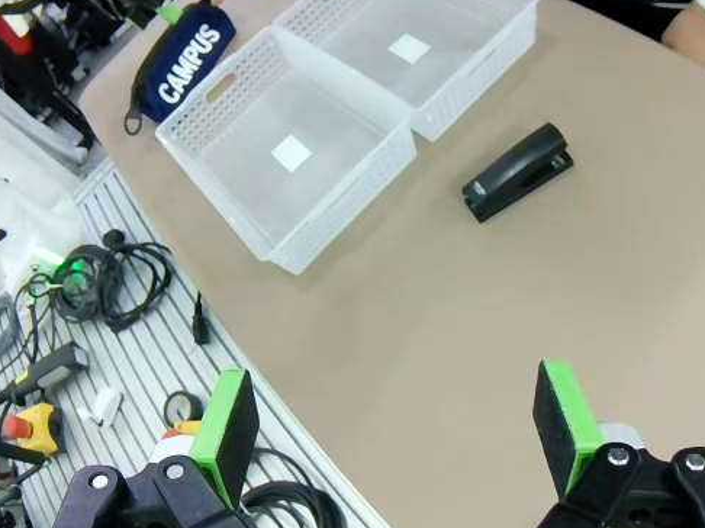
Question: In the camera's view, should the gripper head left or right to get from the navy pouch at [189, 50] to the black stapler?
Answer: right

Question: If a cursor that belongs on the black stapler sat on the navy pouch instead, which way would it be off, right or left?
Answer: left

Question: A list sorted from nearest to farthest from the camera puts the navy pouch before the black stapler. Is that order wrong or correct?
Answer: wrong

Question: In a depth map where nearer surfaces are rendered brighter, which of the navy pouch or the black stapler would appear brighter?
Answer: the black stapler

